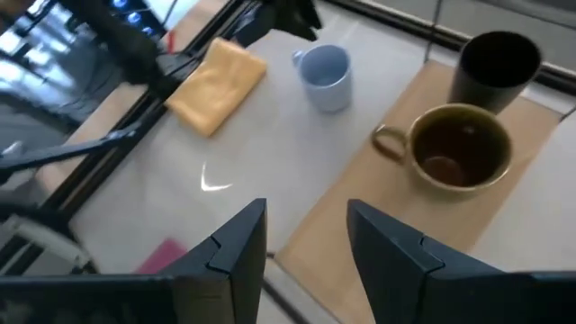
In the plane perpendicular to the gripper's axis, the tool must move to align with the black cup by 9.4 inches right and 2.0 inches up.
The side-to-side move that centers the gripper on the handle at x=384, y=130 is 4.2 inches right.
Only counting the approach direction, the black cup is forward of the fingertip plane by 10.4 inches.
